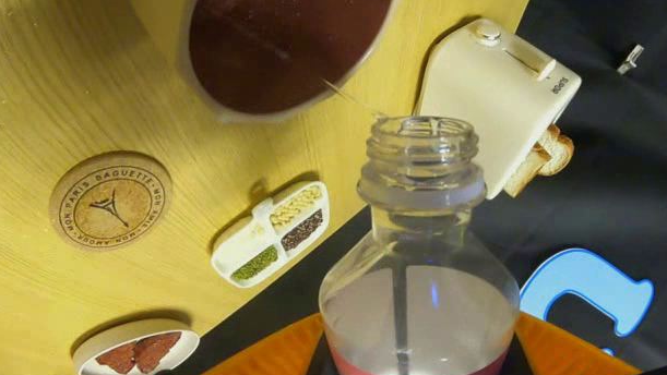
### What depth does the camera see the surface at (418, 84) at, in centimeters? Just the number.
43.0

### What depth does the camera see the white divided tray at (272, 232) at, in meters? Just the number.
0.359

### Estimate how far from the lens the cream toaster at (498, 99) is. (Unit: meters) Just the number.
0.328

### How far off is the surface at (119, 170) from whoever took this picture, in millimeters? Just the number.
188

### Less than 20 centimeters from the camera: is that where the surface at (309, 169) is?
no

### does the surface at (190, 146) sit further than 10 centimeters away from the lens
yes

